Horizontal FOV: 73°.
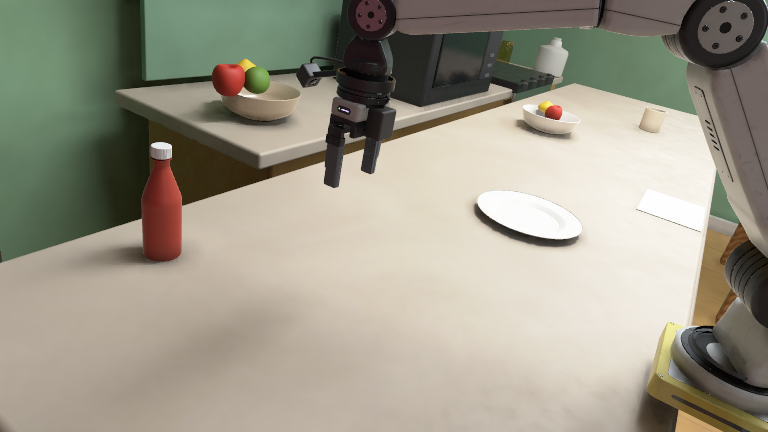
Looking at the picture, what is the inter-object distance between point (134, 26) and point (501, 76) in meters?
2.007

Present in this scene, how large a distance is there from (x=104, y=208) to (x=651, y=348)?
1.938 meters

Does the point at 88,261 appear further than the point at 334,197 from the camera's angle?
No

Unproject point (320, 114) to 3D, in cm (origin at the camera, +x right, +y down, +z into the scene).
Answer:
(-22.5, -36.0, 184.4)

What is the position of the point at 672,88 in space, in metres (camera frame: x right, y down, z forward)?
(2.219, -0.981, 4.002)

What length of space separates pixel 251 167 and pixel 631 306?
1.101m

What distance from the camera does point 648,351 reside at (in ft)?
2.657

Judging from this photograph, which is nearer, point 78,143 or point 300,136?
point 300,136

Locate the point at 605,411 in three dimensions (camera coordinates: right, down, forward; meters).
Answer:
(0.287, 0.253, 0.673)

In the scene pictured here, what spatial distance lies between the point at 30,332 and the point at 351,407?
394 mm

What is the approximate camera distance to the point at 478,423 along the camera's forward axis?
2.025ft

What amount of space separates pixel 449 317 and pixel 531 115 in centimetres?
131.7

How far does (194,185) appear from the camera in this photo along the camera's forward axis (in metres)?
1.744

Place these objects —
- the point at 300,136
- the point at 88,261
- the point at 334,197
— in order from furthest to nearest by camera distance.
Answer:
the point at 300,136, the point at 334,197, the point at 88,261

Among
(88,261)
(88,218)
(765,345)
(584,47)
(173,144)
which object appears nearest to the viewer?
(765,345)

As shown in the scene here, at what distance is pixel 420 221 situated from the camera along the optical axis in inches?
42.74

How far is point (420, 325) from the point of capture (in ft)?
2.519

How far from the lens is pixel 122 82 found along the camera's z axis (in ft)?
6.187

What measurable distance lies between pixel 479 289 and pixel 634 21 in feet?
1.643

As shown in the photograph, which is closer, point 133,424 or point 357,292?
point 133,424

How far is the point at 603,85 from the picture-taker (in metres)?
4.259

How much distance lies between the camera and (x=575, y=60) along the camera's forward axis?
4.321m

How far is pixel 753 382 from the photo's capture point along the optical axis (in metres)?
0.614
